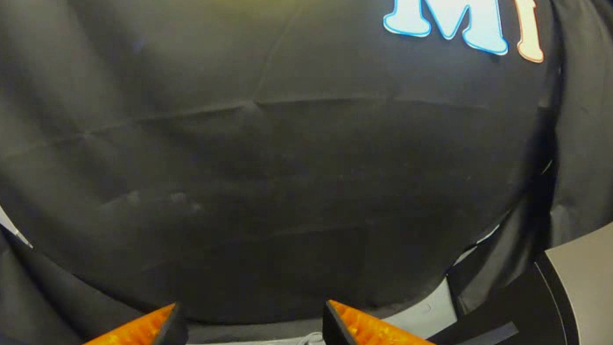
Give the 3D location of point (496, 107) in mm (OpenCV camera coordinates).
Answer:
(558, -223, 673)

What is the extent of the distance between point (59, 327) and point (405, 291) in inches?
47.75

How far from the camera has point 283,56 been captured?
0.51 metres

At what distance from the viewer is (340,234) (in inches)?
30.80

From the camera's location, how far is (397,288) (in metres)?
1.03

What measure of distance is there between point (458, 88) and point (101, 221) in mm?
916

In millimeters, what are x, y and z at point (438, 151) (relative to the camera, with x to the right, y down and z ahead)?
(355, -70, 711)

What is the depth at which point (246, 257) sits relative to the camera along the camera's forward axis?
2.388 ft

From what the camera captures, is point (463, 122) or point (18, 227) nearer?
point (18, 227)

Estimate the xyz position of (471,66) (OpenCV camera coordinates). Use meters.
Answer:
(0.434, -0.313, 0.599)

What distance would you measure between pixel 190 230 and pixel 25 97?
1.654ft

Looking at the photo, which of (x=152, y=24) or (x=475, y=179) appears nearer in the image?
(x=152, y=24)

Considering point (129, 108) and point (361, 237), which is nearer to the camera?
point (129, 108)

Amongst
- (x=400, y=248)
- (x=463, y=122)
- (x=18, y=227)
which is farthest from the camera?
(x=400, y=248)

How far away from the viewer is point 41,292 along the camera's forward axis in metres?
0.37

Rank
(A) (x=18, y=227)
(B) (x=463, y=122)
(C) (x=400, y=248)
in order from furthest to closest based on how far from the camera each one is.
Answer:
(C) (x=400, y=248) > (B) (x=463, y=122) > (A) (x=18, y=227)

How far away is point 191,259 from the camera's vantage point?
66.2 centimetres

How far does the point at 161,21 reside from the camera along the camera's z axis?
0.39 metres

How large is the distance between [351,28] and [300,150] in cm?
32.3

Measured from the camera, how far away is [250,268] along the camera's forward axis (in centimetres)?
75.3

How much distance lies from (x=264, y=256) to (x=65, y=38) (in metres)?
0.76

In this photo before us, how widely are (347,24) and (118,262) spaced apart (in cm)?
80.4

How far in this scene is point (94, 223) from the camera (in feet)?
1.60
